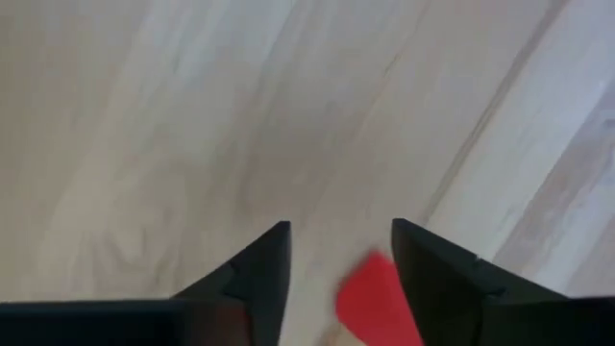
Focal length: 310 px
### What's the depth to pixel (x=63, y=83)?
Estimated at 11.9 cm.

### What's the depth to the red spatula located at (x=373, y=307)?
Estimated at 15.4 cm.

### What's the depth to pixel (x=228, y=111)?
Estimated at 12.9 cm.

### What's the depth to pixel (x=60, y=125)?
Estimated at 12.1 cm.

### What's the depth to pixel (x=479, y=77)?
Estimated at 14.2 cm.

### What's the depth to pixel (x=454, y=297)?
Estimated at 6.8 cm.

